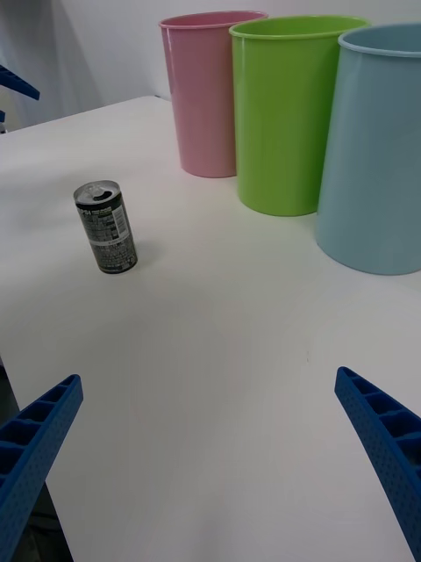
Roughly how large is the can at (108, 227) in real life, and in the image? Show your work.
True size ≈ 10.7 cm
Edges: (93, 182), (123, 271)
Size in pixels = √((123 − 93)² + (271 − 182)²) = 94 px
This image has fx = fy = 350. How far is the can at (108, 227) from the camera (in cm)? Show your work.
Depth = focal length × true size / size in pixels = 350 × 10.7 / 94 = 39.8 cm
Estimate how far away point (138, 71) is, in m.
0.984
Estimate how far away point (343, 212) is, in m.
0.376
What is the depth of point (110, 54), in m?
1.030
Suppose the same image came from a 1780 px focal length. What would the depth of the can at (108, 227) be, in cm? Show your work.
Depth = focal length × true size / size in pixels = 1780 × 10.7 / 94 = 202.6 cm
